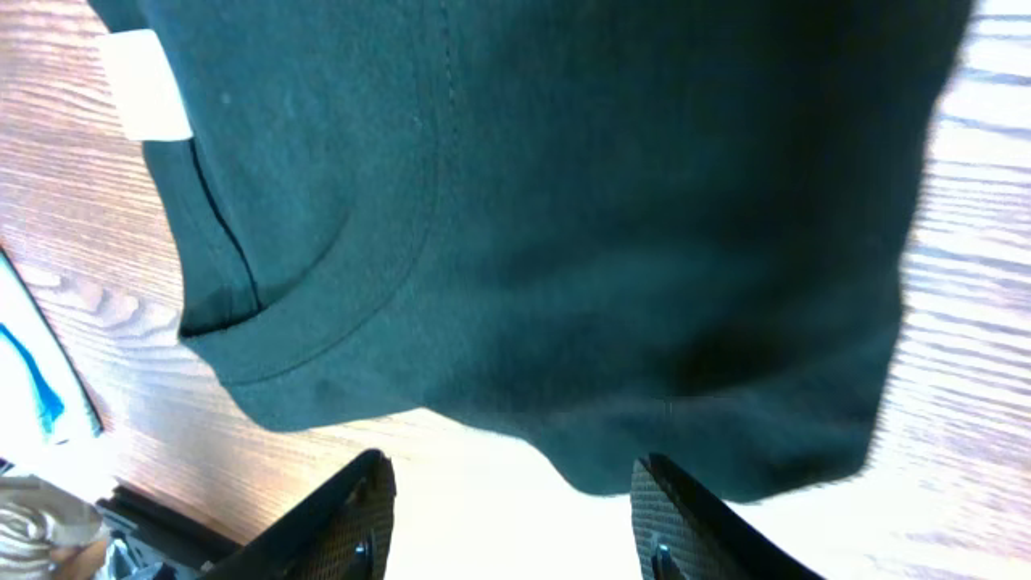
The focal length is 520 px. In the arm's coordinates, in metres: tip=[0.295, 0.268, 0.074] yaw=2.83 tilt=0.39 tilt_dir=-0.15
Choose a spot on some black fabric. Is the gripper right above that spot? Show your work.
Black fabric: pixel (538, 208)
Spot straight below the gripper: (611, 287)
Offset right in the picture ≈ -0.023 m
Offset up in the picture ≈ 0.022 m
Picture right, in the arm's axes = (cos(yaw), sin(yaw)) = (cos(2.83), sin(2.83)) = (-0.952, 0.307)
Picture up, in the arm's axes = (-sin(yaw), cos(yaw)) = (-0.307, -0.952)
Move = offset right × picture right + offset up × picture up = -0.023 × (-0.952, 0.307) + 0.022 × (-0.307, -0.952) = (0.015, -0.028) m
Goal = tip + move = (0.295, 0.268) + (0.015, -0.028) = (0.310, 0.240) m
Length of the move = √(0.015² + (-0.028)²) = 0.032 m
Lined up (within 0.02 m)? 0.032 ≥ 0.02, so no
